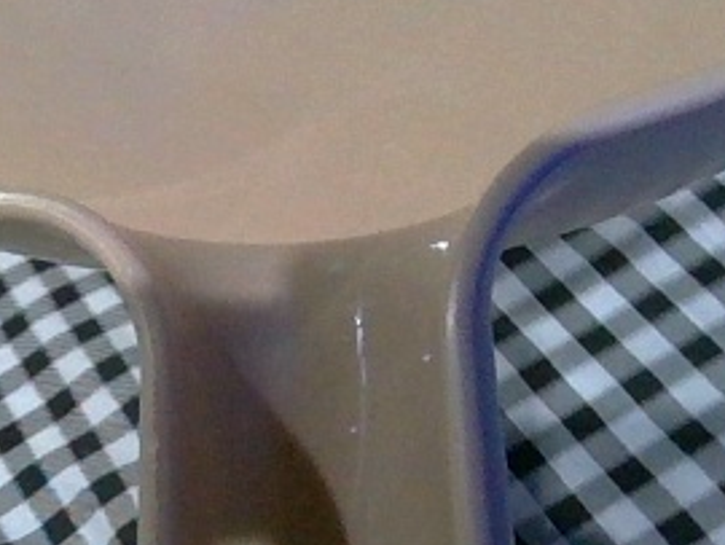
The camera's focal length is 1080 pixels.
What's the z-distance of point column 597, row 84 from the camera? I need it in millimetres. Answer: Looks like 164 millimetres.
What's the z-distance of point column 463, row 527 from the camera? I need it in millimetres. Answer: Looks like 78 millimetres.
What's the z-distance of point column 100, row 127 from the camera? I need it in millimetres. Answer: Looks like 174 millimetres.
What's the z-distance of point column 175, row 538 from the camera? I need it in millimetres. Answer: Looks like 80 millimetres.
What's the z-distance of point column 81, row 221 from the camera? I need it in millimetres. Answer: Looks like 93 millimetres.
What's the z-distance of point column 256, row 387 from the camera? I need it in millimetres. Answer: Looks like 92 millimetres.
